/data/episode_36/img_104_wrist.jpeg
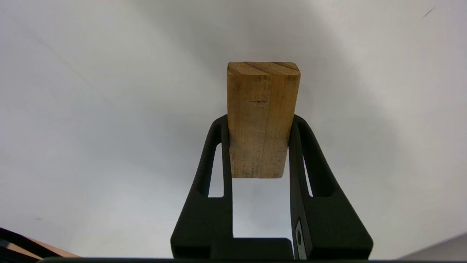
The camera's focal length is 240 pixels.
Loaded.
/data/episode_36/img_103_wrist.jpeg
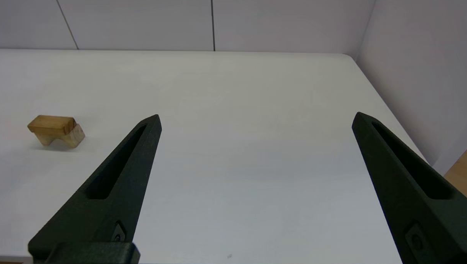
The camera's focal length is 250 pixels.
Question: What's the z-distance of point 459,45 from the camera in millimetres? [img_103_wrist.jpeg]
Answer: 350 mm

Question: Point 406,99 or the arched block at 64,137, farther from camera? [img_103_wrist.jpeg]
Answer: point 406,99

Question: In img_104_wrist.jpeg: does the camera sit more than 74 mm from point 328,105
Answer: yes

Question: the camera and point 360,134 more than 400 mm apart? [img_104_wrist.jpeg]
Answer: no

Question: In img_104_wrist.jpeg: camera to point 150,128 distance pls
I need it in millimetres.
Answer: 158 mm

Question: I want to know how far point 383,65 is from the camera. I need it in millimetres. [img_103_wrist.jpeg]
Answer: 539 mm

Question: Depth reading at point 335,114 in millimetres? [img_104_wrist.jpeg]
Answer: 156 mm

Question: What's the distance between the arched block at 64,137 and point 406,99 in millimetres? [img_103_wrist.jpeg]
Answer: 593 mm

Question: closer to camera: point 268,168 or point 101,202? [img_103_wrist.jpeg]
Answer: point 101,202

